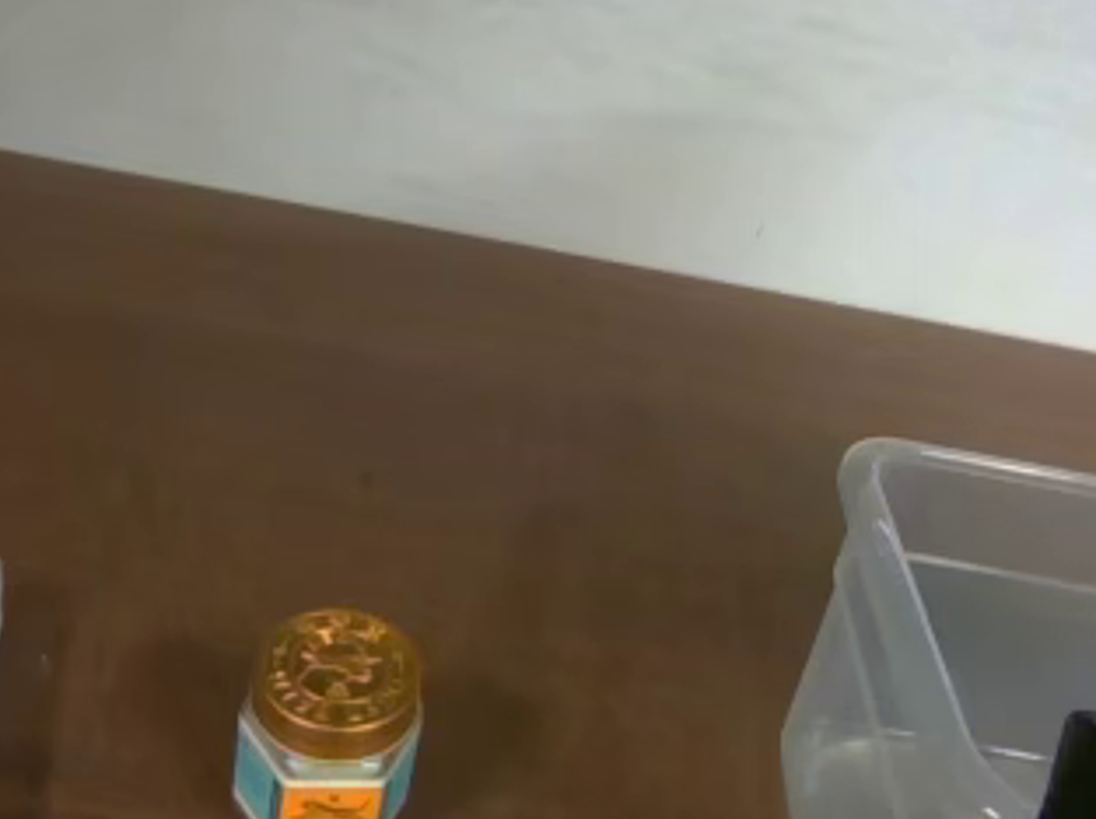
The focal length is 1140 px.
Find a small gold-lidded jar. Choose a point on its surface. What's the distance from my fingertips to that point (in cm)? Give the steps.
Where the fingertips would meet: pixel (495, 780), depth ≈ 9.5 cm
Small gold-lidded jar: pixel (334, 705), depth ≈ 25.5 cm
Ahead = object depth − fingertip depth = 25.5 − 9.5 = 16.0 cm
Right of the fingertips ≈ -3.8 cm
Down from the fingertips ≈ 4.0 cm
Distance = √(ahead² + right² + down²) = √(16.0² + (-3.8)² + 4.0²) = 16.9 cm
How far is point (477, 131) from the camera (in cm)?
59.9
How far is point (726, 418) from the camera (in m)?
0.504
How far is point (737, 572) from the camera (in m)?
0.409
